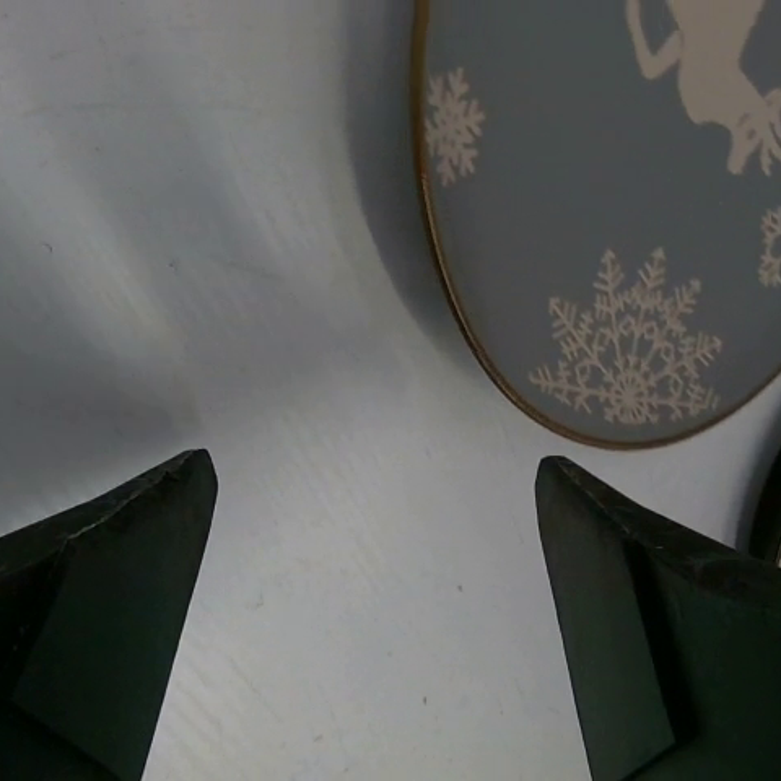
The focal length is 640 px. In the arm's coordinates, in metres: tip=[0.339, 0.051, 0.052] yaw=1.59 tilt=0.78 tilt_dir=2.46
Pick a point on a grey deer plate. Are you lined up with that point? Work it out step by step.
Grey deer plate: at (658, 178)
Where the gripper would land if lowered straight down: (315, 428)
Error right in the image ≈ 0.114 m
Error up in the image ≈ 0.066 m
Image right, in the arm's axes = (cos(yaw), sin(yaw)) = (cos(1.59), sin(1.59)) = (-0.019, 1.000)
Image up, in the arm's axes = (-sin(yaw), cos(yaw)) = (-1.000, -0.019)
Move = error right * image right + error up * image up = 0.114 * (-0.019, 1.000) + 0.066 * (-1.000, -0.019) = (-0.068, 0.113) m
Goal = tip + move = (0.339, 0.051) + (-0.068, 0.113) = (0.271, 0.164) m
Distance to move = sqrt((-0.068)^2 + 0.113^2) = 0.132 m
Lined up (within 0.02 m)? 0.132 >= 0.02, so no
